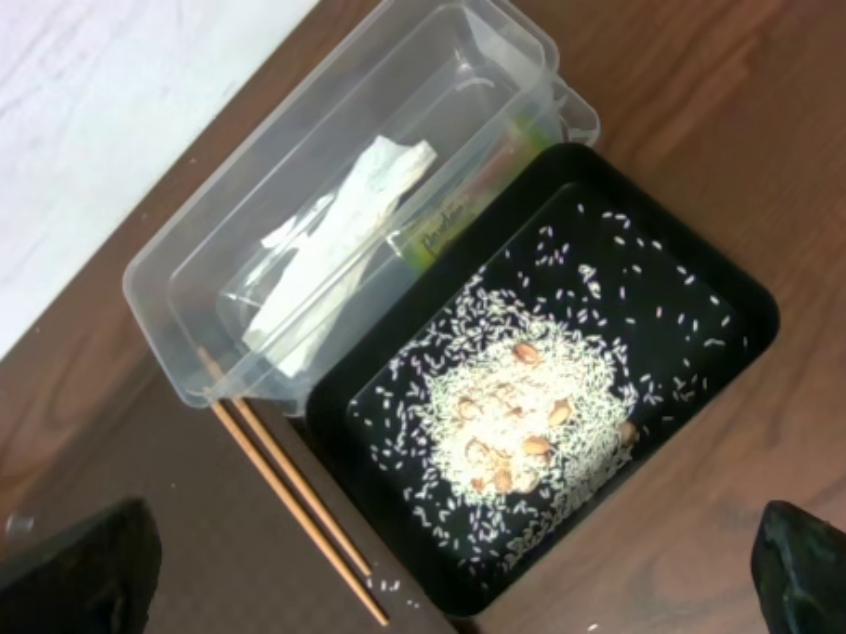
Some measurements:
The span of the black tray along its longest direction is 11.3 inches.
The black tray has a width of 7.5 inches.
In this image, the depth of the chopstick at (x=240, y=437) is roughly 19.0 inches.
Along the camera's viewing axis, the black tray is 15.1 inches out.
